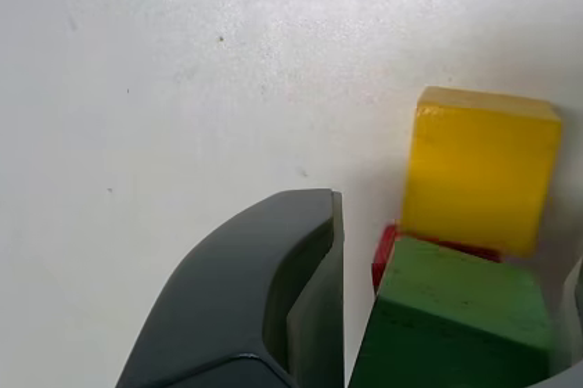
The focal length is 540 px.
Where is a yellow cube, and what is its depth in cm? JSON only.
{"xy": [483, 146], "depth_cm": 14.6}
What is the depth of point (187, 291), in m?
0.090
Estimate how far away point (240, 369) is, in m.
0.075
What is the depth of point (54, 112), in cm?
21.6
